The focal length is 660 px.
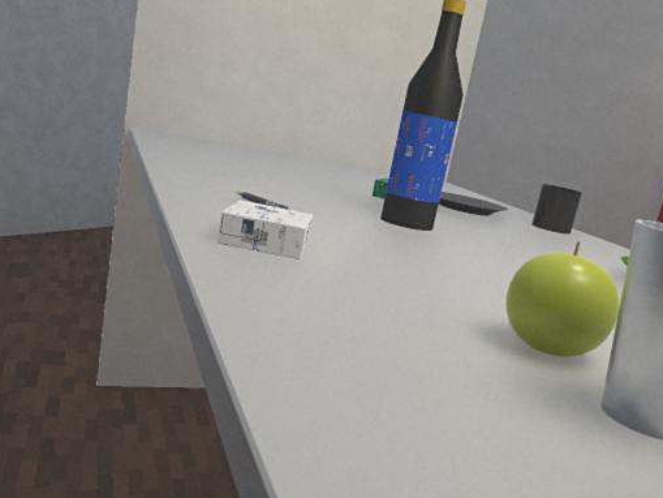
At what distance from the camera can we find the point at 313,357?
0.374 metres

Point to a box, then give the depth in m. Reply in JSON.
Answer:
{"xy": [265, 228], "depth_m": 0.595}

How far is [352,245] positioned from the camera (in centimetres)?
70.5

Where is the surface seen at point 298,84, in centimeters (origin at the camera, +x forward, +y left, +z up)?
(162.2, 7.7, 39.8)

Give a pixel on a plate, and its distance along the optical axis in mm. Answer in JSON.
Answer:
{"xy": [469, 201], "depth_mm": 1292}

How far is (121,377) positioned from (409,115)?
44.61 inches

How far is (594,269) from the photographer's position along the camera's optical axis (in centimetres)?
43.8

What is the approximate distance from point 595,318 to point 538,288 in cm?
4.2

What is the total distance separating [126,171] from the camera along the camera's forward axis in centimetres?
155.4

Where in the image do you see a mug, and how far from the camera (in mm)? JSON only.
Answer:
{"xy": [556, 209], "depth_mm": 1161}

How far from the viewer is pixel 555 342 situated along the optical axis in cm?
43.4

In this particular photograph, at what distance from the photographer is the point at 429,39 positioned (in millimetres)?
1693

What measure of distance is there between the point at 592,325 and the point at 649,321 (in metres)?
0.085

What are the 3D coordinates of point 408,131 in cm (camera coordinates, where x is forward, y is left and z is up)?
(87.6, -10.3, 15.6)

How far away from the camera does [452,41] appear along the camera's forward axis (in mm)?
863

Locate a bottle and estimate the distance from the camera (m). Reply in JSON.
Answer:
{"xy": [427, 129], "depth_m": 0.864}

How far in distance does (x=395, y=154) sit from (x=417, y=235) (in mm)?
123

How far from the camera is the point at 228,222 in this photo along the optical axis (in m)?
0.596
